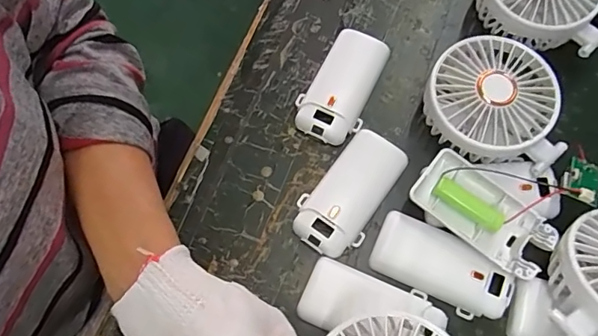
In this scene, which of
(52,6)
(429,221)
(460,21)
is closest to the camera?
(52,6)

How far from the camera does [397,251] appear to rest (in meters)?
0.332

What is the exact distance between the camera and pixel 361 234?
1.124 feet

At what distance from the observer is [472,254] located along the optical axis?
32.3 cm

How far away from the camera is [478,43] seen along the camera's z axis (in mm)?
348

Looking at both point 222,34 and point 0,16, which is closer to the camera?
point 0,16

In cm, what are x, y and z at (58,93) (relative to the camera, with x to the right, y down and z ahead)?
(-15.4, -4.8, 31.3)

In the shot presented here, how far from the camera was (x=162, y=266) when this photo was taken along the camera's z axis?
0.270 meters

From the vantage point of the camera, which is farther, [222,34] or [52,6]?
[222,34]

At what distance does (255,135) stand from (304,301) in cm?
12.7

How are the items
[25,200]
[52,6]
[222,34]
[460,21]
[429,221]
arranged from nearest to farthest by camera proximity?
[25,200] → [52,6] → [429,221] → [460,21] → [222,34]

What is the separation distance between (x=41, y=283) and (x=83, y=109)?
0.108 metres

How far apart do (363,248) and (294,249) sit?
0.048 meters

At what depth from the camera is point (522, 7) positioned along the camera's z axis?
37.9cm

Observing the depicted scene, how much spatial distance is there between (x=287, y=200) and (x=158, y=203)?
0.093m

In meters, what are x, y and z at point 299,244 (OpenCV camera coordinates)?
(0.001, 0.054, 0.343)

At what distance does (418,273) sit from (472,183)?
72mm

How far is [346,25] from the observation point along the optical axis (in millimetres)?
400

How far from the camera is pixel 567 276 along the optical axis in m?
0.290

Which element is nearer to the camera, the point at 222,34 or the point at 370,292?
the point at 370,292

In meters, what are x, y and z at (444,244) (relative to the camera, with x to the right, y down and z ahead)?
(0.098, 0.051, 0.329)

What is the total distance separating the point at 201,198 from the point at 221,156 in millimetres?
35

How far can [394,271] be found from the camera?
32.9 cm
